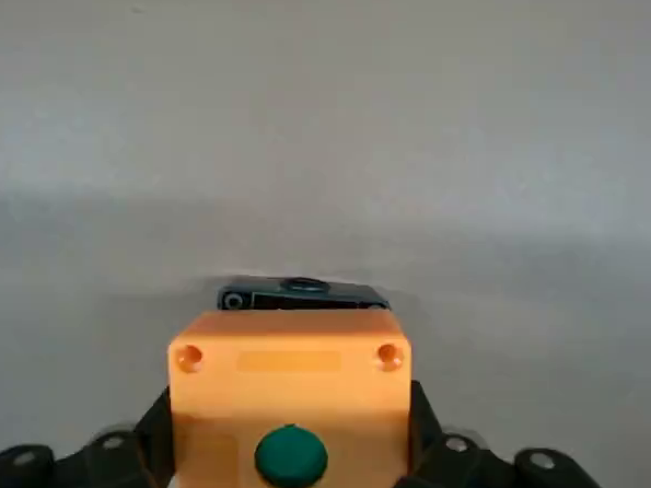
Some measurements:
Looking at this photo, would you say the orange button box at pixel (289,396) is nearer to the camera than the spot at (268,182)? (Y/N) Y.
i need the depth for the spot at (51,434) 0.193 m.
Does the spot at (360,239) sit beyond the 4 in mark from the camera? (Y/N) Y.
